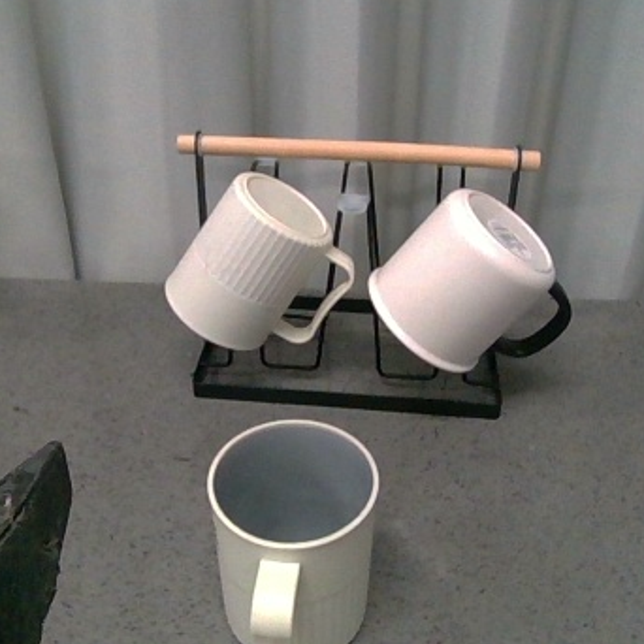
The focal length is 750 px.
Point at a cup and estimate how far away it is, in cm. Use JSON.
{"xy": [292, 483], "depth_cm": 41.3}
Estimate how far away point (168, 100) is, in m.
0.60
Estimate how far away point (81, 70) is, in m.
0.62
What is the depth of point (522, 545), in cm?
44.0
